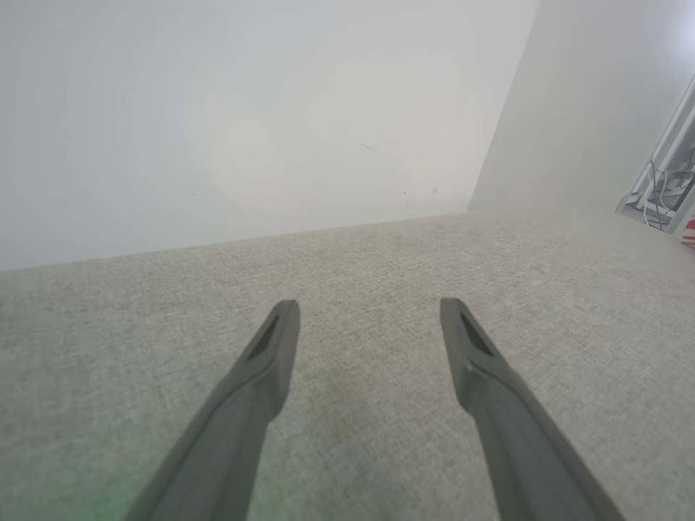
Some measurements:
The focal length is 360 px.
How far back from the lens is the point at x=320, y=72?
Answer: 14.2 inches
How far back from the lens is the point at x=6, y=261?
Answer: 11.9 inches
How far back from the lens is the point at x=374, y=383?
Answer: 4.9 inches
